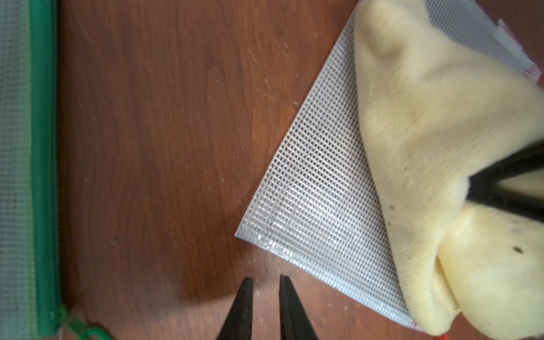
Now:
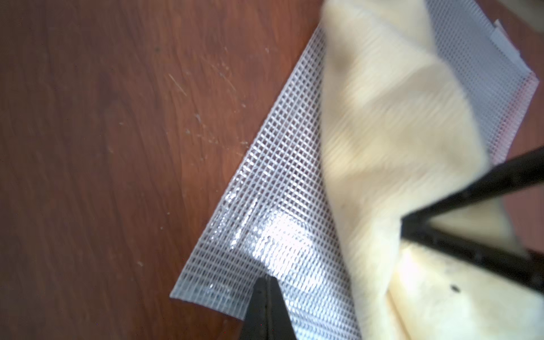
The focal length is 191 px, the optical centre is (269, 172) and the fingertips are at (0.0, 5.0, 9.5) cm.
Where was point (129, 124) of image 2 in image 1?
[221, 82]
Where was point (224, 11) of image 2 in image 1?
[287, 5]
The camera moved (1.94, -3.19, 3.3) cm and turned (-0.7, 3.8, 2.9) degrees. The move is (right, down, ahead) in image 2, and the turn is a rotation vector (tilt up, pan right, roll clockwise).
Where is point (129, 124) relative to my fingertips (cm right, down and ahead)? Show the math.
Same point in image 1: (221, 82)
Lens distortion: small
With the camera's turn undone = (221, 82) rotated by (0.7, -3.8, -2.9) degrees = (202, 80)
Parallax in x = 202 - 129 = 73 px
Pixels from centre = 202 - 269 = -67 px
Depth = (focal length × move right - pixels from centre × move ahead) / parallax = (191 × 1.94 - (-67) × 3.3) / 73 = (370.54 - (-221.1)) / 73 = 591.64 / 73 = 8.1 cm
Right of the camera = (x - centre x) × depth / focal length = (129 - 269) × 8.1 / 191 = -5.9 cm
Down from the camera = (y - centre y) × depth / focal length = (124 - 172) × 8.1 / 191 = -2.0 cm
From the fingertips = (right, down, depth) - fingertips = (-5.9, -2.0, 8.1) - (0.0, 5.0, 9.5) = (-5.9, -7.0, -1.4) cm
Between the fingers? no
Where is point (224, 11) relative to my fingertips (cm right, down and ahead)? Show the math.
Same point in image 1: (287, 5)
Lens distortion: small
With the camera's turn undone = (287, 5) rotated by (0.7, -3.8, -2.9) degrees = (266, 1)
Parallax in x = 266 - 224 = 42 px
Pixels from centre = 266 - 269 = -3 px
Depth = (focal length × move right - pixels from centre × move ahead) / parallax = (191 × 1.94 - (-3) × 3.3) / 42 = (370.54 - (-9.9)) / 42 = 380.44 / 42 = 9.1 cm
Right of the camera ≈ -2.2 cm
Down from the camera ≈ -7.2 cm
From the fingertips = (right, down, depth) - fingertips = (-2.2, -7.2, 9.1) - (0.0, 5.0, 9.5) = (-2.2, -12.2, -0.4) cm
Between the fingers? no
